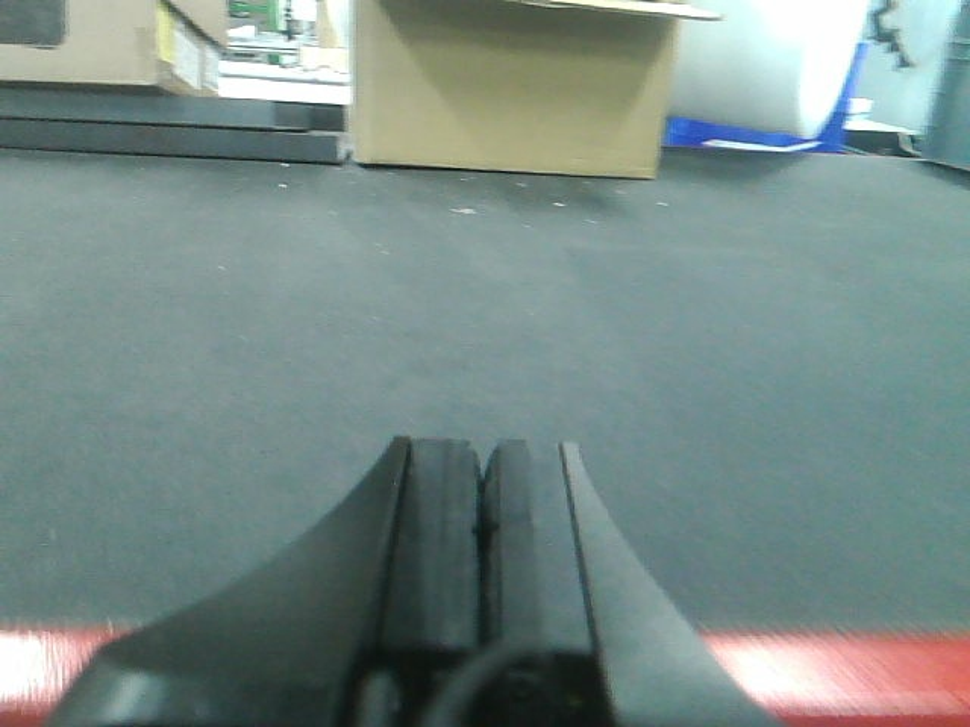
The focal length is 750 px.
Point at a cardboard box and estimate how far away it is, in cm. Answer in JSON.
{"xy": [553, 87], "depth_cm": 105.0}
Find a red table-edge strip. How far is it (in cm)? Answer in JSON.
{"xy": [843, 670], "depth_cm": 24.8}
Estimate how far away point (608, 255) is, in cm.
74.1
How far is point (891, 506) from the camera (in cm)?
37.3
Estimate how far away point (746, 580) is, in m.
0.314
